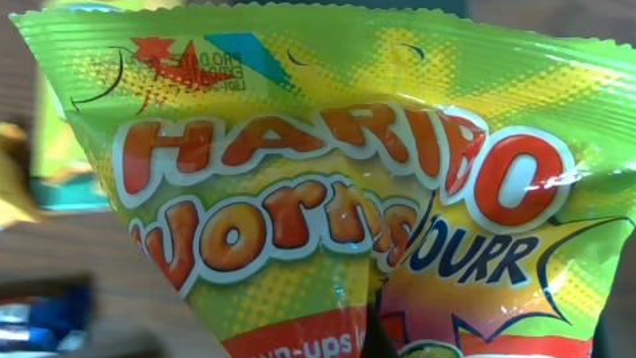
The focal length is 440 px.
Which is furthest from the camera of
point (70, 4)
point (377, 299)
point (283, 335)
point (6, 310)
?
point (70, 4)

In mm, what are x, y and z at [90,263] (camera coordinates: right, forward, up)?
(-129, 246, -48)

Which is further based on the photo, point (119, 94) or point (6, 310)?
point (6, 310)

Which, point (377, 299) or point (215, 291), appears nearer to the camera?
point (215, 291)

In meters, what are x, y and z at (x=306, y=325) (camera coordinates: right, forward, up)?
(-0.002, 0.068, -0.023)

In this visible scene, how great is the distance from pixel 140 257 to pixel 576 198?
9.01 inches

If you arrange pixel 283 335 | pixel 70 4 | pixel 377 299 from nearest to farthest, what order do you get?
1. pixel 283 335
2. pixel 377 299
3. pixel 70 4

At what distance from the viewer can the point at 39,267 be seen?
0.238 m

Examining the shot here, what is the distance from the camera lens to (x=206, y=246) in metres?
0.075

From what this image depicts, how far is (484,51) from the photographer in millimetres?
106

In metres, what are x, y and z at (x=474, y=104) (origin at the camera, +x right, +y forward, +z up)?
(0.039, 0.107, 0.018)

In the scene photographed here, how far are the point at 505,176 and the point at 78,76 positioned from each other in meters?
0.100

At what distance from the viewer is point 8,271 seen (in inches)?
9.20

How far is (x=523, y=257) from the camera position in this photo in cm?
9.9

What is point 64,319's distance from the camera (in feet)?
0.717

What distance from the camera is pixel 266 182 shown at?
0.081 metres

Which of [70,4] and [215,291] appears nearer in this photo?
[215,291]

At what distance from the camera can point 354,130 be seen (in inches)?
3.91

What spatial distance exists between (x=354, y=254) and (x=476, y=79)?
0.195ft

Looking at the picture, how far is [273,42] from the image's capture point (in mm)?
103

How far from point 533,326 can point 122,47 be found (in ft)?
0.365

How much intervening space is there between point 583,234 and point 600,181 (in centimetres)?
1.4

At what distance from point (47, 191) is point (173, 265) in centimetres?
18.6
